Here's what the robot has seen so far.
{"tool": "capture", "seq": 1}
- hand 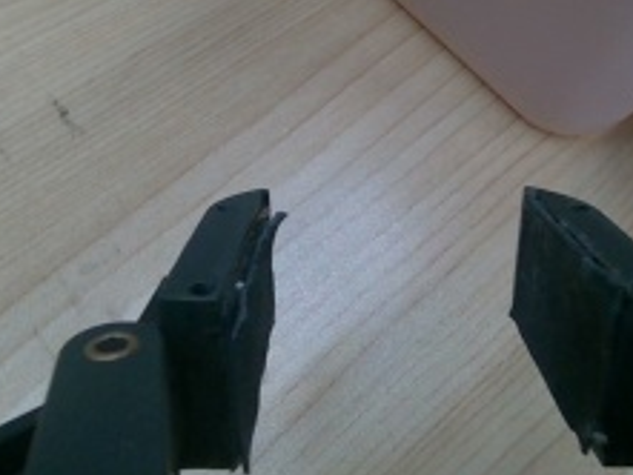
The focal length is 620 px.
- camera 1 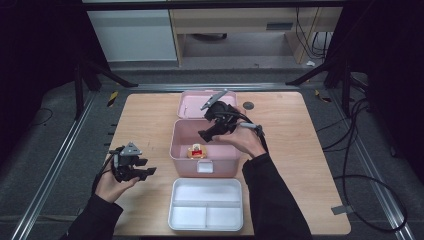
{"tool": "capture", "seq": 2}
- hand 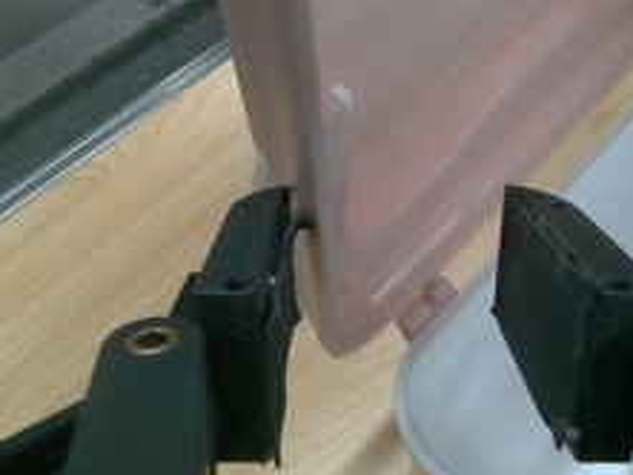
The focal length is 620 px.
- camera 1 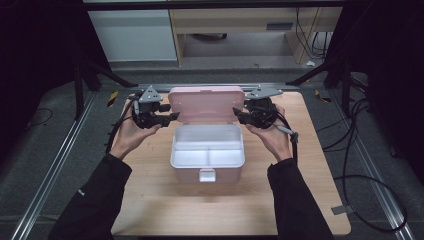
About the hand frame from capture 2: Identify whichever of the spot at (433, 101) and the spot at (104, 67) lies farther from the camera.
The spot at (104, 67) is more distant.
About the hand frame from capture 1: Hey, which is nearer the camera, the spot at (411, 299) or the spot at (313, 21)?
The spot at (411, 299).
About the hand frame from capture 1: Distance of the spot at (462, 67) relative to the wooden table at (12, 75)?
~144mm
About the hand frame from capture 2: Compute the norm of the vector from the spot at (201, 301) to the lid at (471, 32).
Close to 143mm.
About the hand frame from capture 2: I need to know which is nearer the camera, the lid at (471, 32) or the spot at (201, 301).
It's the spot at (201, 301).
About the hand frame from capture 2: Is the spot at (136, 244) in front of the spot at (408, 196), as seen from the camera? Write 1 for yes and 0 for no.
0
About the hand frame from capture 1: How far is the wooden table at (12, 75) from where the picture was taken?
Approximately 198mm.
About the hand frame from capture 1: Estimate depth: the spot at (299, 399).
Approximately 165mm.
